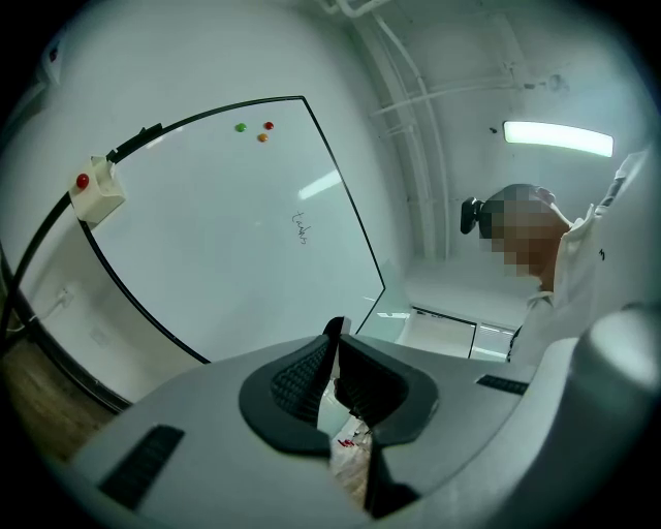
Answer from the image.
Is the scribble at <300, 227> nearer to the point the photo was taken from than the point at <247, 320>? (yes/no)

No

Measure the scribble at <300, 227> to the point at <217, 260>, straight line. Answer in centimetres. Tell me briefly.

Between the scribble at <300, 227> and the point at <217, 260>, the distance is 30.4 centimetres.

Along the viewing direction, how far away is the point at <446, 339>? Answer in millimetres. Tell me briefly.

The z-distance from the camera to the point at <446, 339> is 2035 millimetres.

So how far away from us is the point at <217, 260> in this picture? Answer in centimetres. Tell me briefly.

The distance from the camera to the point at <217, 260> is 38.8 centimetres.

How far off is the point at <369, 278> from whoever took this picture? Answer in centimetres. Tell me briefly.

In camera coordinates, the point at <369, 278> has a depth of 91.6 centimetres.

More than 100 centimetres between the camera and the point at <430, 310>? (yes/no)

Yes

